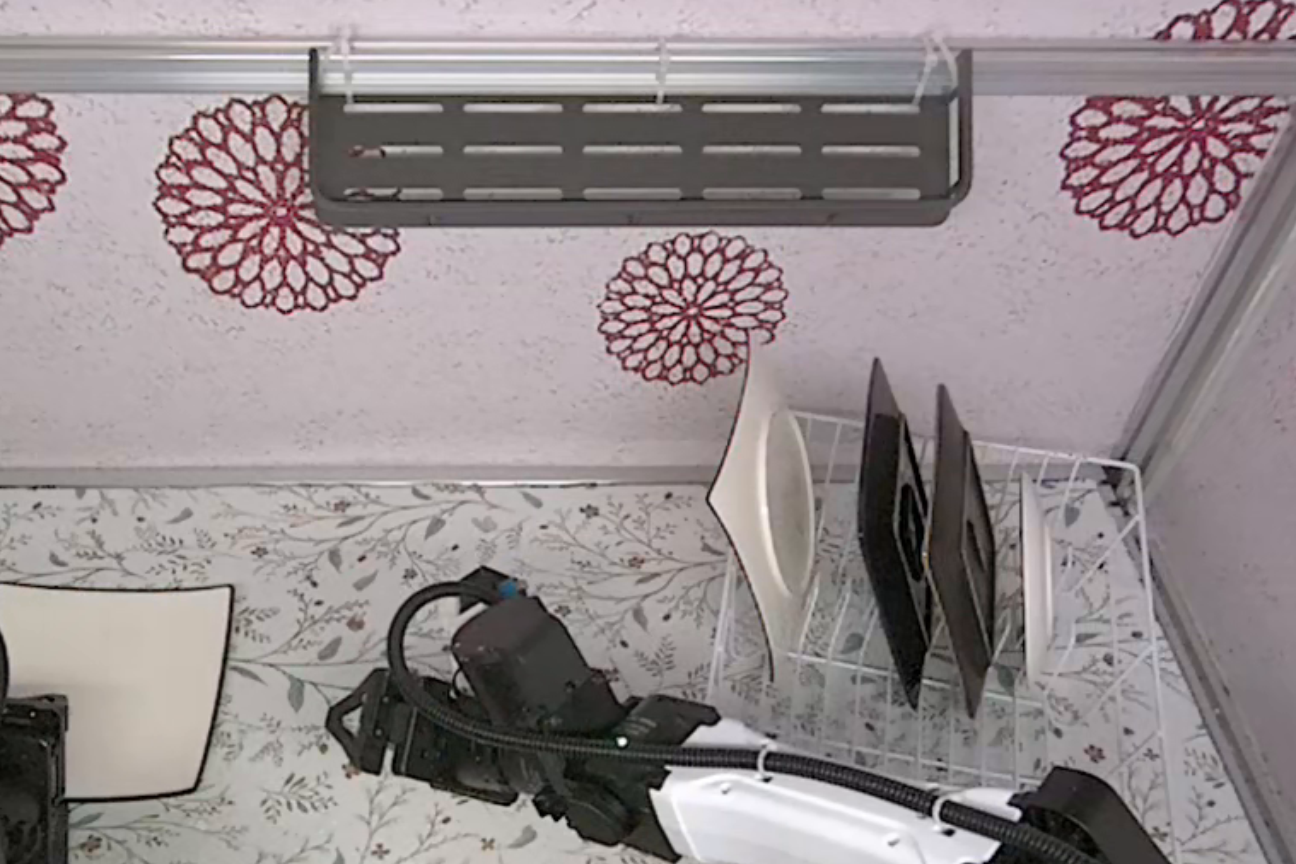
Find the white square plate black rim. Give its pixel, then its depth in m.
(762, 490), 0.973 m
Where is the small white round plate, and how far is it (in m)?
(1039, 550), 0.998 m
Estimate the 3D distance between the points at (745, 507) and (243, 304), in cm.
48.4
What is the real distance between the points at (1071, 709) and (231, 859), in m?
0.70
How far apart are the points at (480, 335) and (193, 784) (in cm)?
47.6
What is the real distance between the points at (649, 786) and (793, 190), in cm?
52.8
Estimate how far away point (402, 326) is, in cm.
115.1
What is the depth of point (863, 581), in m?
0.94
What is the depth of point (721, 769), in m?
0.63
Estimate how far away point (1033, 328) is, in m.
1.16
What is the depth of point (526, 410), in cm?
123.8
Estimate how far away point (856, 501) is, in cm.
92.4
